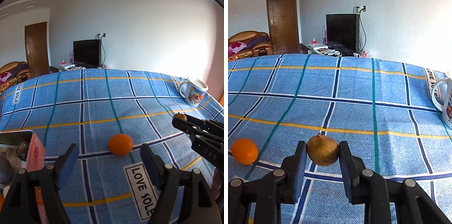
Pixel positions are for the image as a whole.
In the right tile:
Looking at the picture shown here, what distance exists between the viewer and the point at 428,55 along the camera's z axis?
2.930ft

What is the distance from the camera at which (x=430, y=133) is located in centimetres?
21.6

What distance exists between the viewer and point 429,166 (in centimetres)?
16.2

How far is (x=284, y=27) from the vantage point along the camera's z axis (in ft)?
11.46

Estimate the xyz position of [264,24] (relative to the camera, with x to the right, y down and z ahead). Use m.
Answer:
(-2.045, -2.500, 3.081)

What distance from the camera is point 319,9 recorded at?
2260 millimetres

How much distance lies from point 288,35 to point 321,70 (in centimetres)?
429.0

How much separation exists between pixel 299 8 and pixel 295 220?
15.092 ft

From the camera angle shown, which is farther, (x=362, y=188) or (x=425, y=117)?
(x=425, y=117)

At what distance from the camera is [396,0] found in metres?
0.91

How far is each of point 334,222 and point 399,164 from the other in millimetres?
105

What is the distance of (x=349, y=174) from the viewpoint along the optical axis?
77 millimetres

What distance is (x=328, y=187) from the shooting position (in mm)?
144

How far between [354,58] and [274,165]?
0.28 metres

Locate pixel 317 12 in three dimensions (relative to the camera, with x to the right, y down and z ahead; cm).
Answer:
(-38.9, -199.9, 236.7)

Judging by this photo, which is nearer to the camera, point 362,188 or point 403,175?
point 362,188

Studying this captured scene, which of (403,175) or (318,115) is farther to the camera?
(318,115)

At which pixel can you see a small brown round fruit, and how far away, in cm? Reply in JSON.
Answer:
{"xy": [322, 151], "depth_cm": 10.6}
